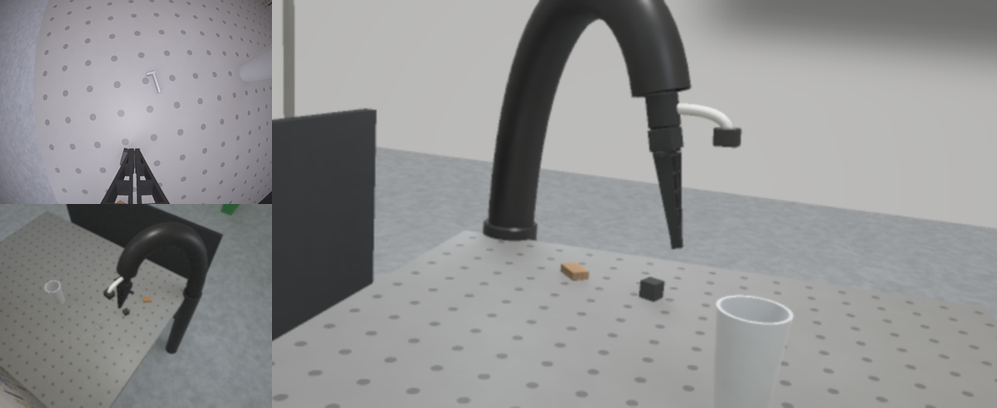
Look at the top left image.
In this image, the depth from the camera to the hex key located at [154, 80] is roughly 21.1cm.
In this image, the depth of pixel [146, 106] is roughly 21.3cm.
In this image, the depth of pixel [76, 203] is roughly 19.2cm.
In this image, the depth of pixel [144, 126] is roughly 21.1cm.
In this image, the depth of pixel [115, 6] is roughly 22.7cm.
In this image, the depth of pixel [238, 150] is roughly 21.5cm.
